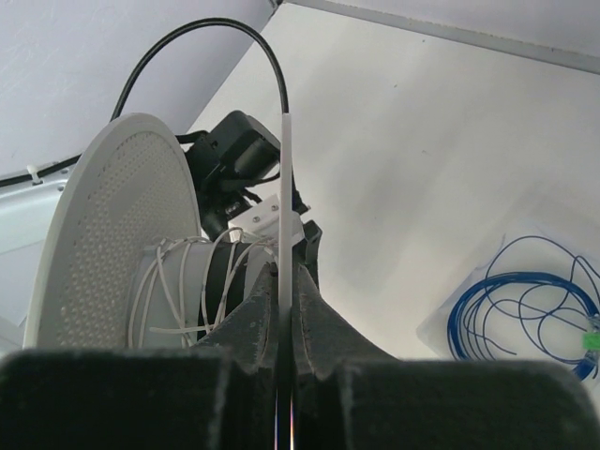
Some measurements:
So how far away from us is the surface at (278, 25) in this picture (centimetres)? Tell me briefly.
79.3 centimeters from the camera.
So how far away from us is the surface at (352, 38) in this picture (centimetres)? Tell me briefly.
69.7 centimeters from the camera.
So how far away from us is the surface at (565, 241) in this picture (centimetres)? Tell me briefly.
44.8 centimeters from the camera.
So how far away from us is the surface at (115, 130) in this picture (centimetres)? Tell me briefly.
14.7 centimeters from the camera.
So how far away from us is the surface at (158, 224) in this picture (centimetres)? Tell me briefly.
17.7 centimeters from the camera.
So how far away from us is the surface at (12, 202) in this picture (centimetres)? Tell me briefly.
31.2 centimeters from the camera.
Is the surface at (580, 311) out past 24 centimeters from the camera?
Yes
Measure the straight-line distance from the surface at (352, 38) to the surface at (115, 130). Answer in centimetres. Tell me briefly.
Estimated: 64.0 centimeters.
